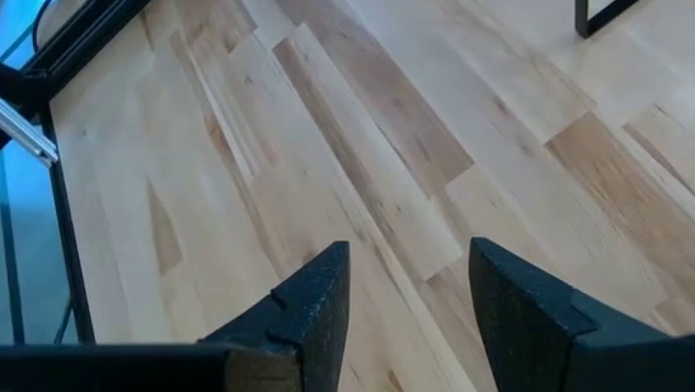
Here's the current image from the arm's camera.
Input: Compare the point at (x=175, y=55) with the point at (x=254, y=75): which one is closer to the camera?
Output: the point at (x=254, y=75)
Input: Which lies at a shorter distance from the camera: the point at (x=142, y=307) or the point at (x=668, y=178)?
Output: the point at (x=668, y=178)
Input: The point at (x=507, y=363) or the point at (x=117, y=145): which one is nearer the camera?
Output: the point at (x=507, y=363)
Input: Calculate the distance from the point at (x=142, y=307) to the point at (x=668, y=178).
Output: ~45.1 centimeters
